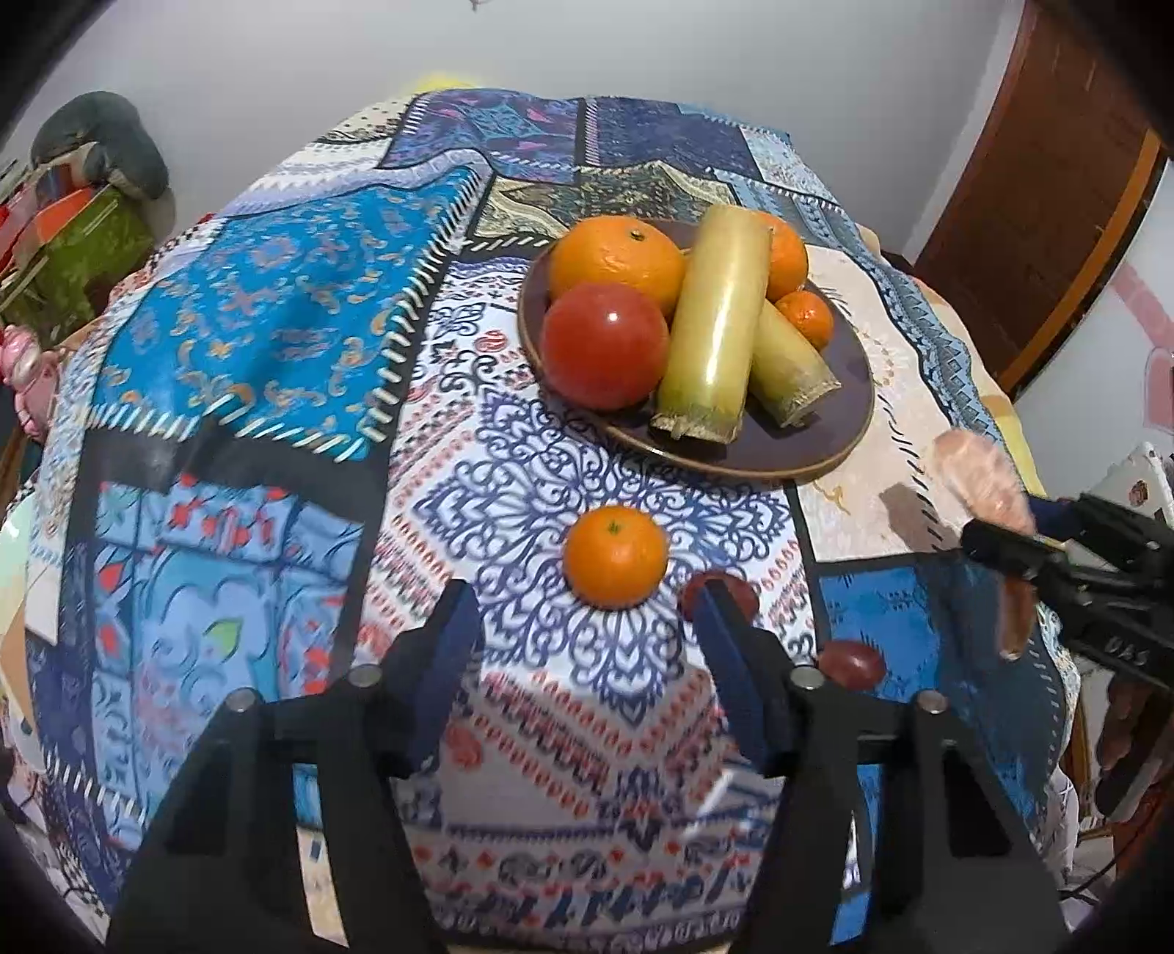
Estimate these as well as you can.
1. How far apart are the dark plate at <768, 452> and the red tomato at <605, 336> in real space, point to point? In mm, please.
89 mm
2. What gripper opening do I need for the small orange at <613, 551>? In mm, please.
33 mm
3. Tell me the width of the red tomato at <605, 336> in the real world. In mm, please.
46 mm
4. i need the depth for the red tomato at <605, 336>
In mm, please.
148 mm
